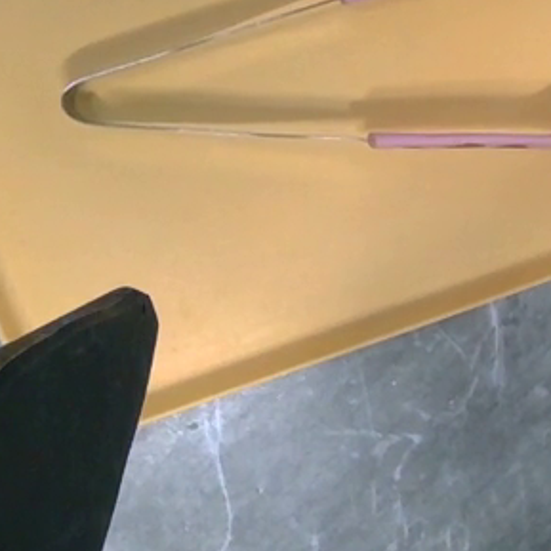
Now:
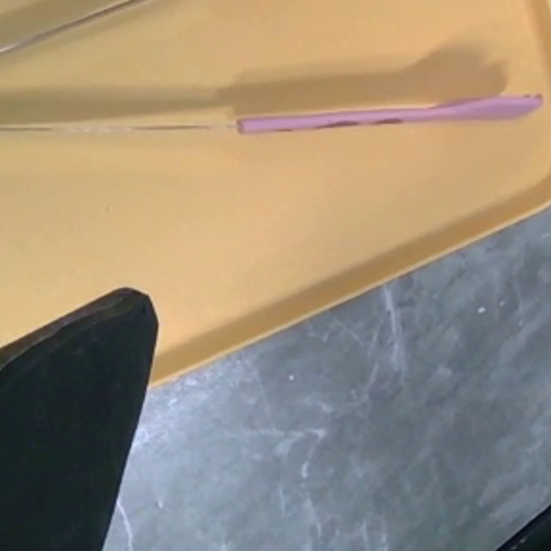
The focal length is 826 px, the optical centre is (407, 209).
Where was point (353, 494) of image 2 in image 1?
[442, 501]
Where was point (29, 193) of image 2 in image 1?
[171, 188]
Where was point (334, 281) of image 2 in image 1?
[444, 294]
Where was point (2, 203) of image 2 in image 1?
[146, 195]
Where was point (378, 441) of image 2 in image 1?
[470, 452]
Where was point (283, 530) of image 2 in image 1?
[371, 528]
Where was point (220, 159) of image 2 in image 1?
[348, 169]
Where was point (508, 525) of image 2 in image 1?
out of view
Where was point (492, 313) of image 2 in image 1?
out of view
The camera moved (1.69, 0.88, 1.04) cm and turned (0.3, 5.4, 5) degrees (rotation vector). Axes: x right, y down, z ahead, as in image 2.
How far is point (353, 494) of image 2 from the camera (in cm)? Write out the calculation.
In image 1: (442, 501)
Lens distortion: small
Without the rotation = (442, 501) rotated by (-0.3, -5.4, -5) degrees = (390, 505)
Disparity in x = 390 − 353 = 37 px
Pixels from centre = 390 − 407 = -17 px
Depth = (focal length × move right − pixels from centre × move ahead) ÷ disparity = (826 × 1.69 − (-17) × 1.04) ÷ 37 = (1395.94 − (-17.68)) ÷ 37 = 1413.62 ÷ 37 = 38.2 cm
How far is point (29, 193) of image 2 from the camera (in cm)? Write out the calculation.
In image 1: (171, 188)
Lens distortion: small
Without the rotation = (171, 188) rotated by (-0.3, -5.4, -5) degrees = (84, 217)
Disparity in x = 84 − 29 = 55 px
Pixels from centre = 84 − 407 = -323 px
Depth = (focal length × move right − pixels from centre × move ahead) ÷ disparity = (826 × 1.69 − (-323) × 1.04) ÷ 55 = (1395.94 − (-335.92)) ÷ 55 = 1731.86 ÷ 55 = 31.5 cm
